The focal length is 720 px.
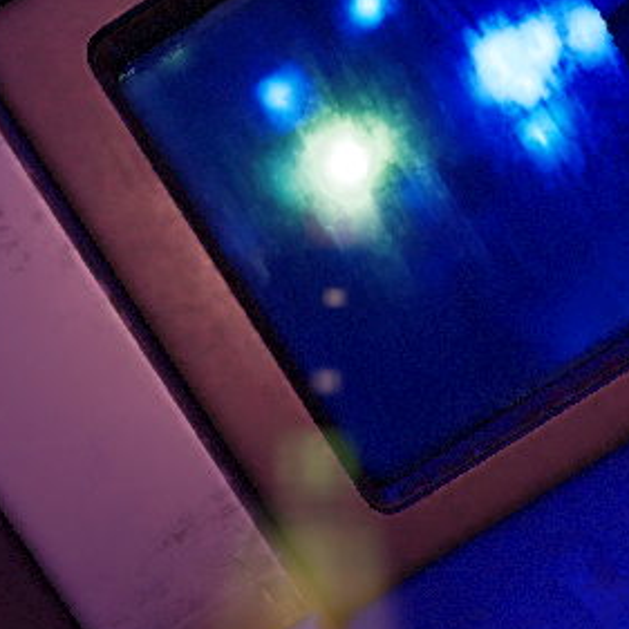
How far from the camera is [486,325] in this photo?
161cm

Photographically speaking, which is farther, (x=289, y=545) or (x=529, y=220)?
(x=529, y=220)

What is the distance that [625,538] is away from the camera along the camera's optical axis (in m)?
1.24

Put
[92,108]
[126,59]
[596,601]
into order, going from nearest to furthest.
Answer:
[596,601] → [92,108] → [126,59]

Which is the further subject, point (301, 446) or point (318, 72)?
point (318, 72)

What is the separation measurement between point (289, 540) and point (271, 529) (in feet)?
0.29

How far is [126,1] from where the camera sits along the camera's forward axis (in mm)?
1419

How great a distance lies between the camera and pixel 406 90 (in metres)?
1.60

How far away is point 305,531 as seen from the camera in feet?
4.77

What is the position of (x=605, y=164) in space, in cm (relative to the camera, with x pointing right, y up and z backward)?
(65, 34, -160)

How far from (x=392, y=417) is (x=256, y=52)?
2.85 ft

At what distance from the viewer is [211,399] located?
145cm

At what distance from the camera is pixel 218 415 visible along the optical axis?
1.45 m

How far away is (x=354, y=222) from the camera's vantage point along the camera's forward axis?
63.3 inches

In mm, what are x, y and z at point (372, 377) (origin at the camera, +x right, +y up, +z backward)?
(134, -144, -1621)

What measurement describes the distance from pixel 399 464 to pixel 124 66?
3.53ft

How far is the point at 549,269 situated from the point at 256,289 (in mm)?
663

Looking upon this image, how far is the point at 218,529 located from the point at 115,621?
0.86 feet

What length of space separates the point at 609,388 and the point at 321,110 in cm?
85

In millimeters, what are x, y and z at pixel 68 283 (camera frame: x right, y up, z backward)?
(-447, 56, -1319)

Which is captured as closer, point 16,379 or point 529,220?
point 16,379

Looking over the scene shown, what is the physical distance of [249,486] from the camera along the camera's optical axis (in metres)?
1.42

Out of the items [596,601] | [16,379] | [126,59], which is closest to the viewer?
[596,601]
